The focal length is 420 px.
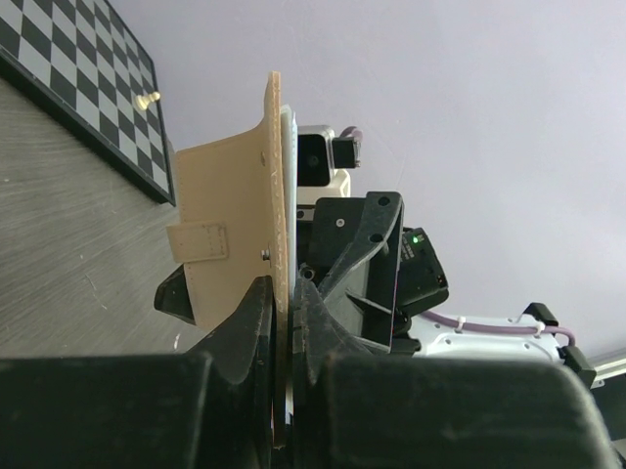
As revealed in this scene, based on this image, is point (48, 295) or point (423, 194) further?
point (423, 194)

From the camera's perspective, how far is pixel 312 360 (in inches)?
3.01

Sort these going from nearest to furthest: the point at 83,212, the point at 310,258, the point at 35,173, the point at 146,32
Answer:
1. the point at 310,258
2. the point at 35,173
3. the point at 83,212
4. the point at 146,32

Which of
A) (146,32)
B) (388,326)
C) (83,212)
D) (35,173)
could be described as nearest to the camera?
(388,326)

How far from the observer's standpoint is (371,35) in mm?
707

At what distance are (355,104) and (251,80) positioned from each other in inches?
7.24

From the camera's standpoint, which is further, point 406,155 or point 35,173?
point 406,155

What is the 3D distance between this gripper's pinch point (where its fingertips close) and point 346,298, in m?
0.08

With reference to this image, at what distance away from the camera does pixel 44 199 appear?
358 mm

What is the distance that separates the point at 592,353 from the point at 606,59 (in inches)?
21.08

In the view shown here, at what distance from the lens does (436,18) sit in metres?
0.70

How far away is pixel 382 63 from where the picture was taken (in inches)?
28.23

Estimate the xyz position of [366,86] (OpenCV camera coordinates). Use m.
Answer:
(0.090, -0.253, 0.725)

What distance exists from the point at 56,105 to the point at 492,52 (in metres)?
0.66

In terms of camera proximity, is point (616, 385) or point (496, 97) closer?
point (496, 97)

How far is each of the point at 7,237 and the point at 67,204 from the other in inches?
3.44

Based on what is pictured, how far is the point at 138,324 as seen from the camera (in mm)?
431

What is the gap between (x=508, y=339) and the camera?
1.441 ft

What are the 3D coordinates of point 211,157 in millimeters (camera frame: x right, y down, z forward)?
(-44, -33, 181)

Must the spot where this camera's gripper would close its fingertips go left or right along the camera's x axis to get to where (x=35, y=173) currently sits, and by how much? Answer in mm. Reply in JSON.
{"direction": "left", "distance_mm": 235}

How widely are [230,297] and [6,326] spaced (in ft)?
0.64

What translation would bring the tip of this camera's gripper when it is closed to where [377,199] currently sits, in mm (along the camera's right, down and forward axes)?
(53, -41, 125)

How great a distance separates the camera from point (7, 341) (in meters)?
0.27

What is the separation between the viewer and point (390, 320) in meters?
0.25

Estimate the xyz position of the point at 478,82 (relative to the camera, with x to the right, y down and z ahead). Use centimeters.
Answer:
(27.8, -25.6, 72.4)

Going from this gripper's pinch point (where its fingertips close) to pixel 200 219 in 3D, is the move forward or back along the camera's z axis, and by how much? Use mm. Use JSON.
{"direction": "forward", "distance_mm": 43}

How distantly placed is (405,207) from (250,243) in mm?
631
